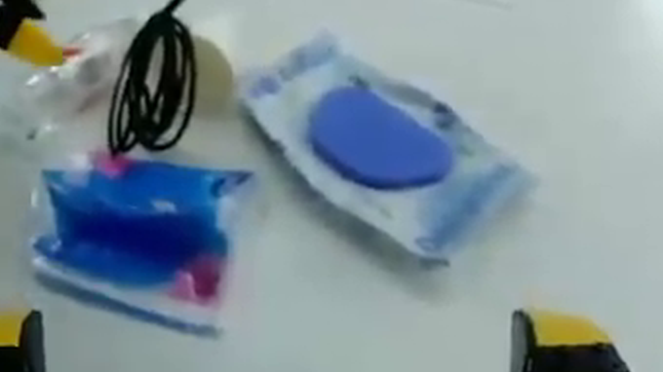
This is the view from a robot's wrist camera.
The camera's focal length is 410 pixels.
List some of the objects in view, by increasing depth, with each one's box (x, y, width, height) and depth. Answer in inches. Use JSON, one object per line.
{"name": "blue plastic packet", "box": [31, 154, 221, 181], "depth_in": 8.5}
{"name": "wet wipes pack", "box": [240, 33, 292, 232], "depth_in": 9.9}
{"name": "beige tape roll", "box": [193, 16, 43, 99], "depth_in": 12.4}
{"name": "clear plastic bag", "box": [2, 18, 140, 122], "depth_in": 13.4}

